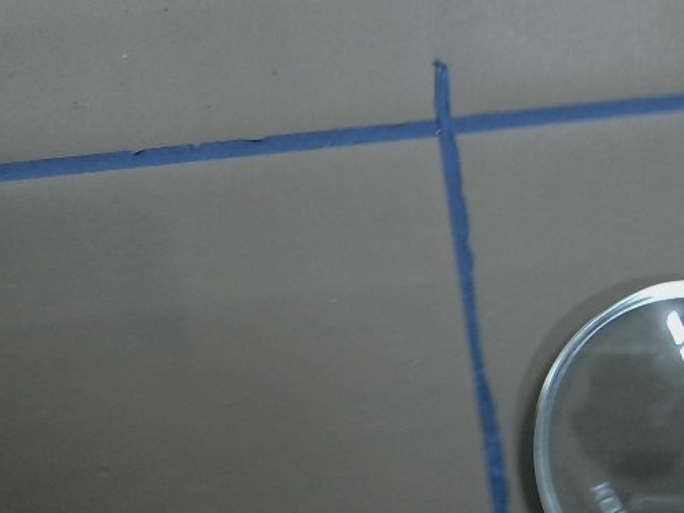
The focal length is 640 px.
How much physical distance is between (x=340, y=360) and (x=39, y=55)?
233mm

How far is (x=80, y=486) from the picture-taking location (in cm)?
31.9

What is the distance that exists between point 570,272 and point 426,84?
0.127 meters

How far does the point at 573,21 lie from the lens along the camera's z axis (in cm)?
35.6

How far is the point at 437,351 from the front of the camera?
1.086 feet

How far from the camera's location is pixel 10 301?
1.088ft

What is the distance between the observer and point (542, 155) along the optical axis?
1.134 ft

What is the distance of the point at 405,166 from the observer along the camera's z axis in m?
0.344

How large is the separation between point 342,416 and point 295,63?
0.191m

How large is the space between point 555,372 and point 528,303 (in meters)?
0.037

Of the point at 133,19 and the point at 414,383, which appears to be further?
the point at 133,19

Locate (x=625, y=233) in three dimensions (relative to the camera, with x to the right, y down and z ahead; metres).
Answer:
(0.150, -0.012, 0.341)

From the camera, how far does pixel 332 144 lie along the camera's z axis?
0.345m

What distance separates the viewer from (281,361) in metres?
0.329

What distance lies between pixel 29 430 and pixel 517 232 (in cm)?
27.4

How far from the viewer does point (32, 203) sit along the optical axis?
339 mm

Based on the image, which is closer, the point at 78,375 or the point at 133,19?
the point at 78,375

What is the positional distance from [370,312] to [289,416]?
68mm

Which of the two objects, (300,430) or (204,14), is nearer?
(300,430)

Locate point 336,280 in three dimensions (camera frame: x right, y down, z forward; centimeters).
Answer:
(-0.3, 1.3, 33.5)

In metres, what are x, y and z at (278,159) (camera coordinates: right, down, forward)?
(-0.034, -0.052, 0.343)
